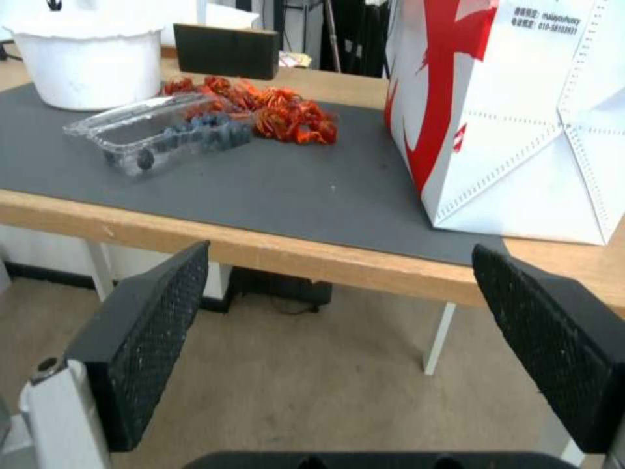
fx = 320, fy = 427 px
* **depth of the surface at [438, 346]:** 1122 mm
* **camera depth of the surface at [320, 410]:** 1059 mm
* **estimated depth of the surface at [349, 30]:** 2438 mm
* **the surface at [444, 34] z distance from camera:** 313 mm
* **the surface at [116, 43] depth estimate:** 485 mm
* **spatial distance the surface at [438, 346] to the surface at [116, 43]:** 1111 mm
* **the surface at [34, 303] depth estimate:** 1281 mm
